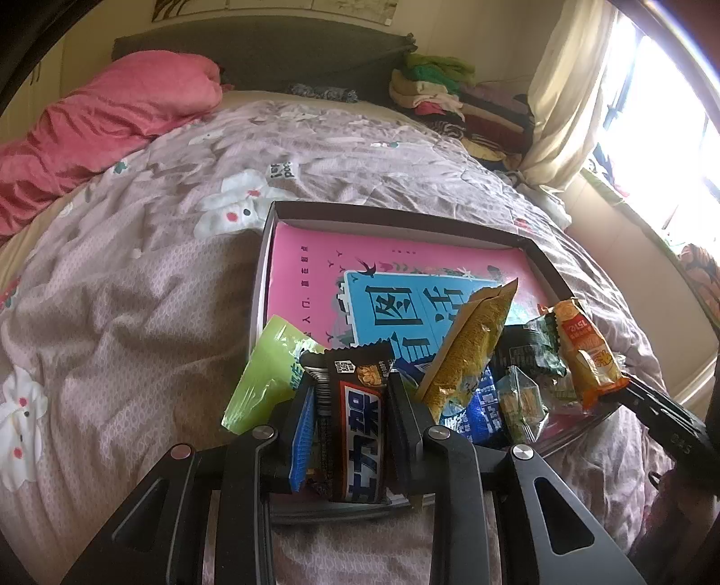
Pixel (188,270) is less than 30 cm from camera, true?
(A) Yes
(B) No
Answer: (A) Yes
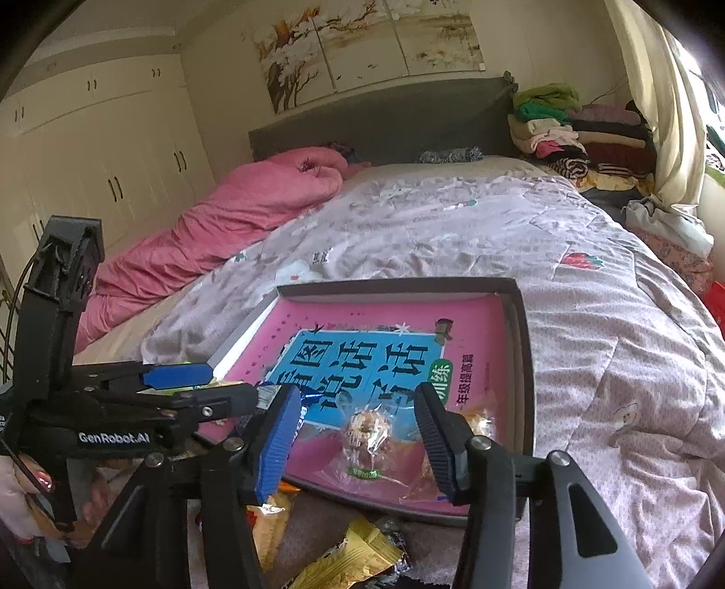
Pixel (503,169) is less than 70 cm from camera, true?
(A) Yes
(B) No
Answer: (B) No
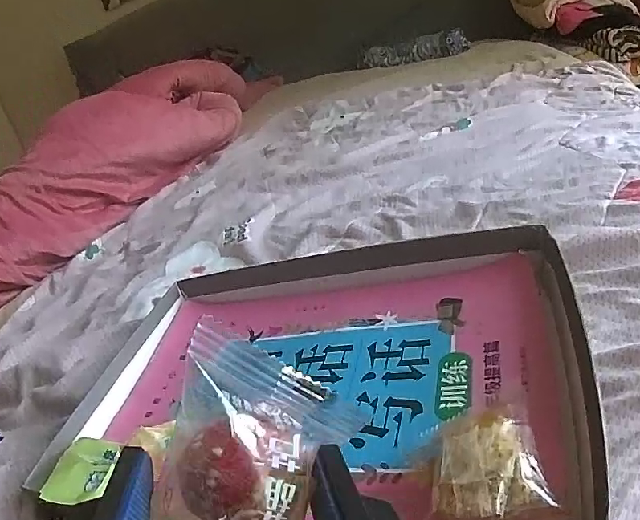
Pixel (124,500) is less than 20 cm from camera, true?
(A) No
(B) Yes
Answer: (B) Yes
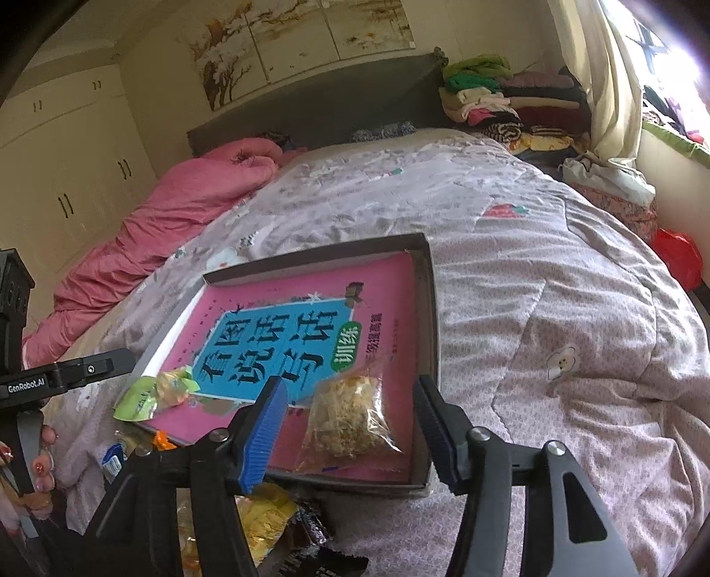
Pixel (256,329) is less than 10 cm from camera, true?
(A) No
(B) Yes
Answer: (A) No
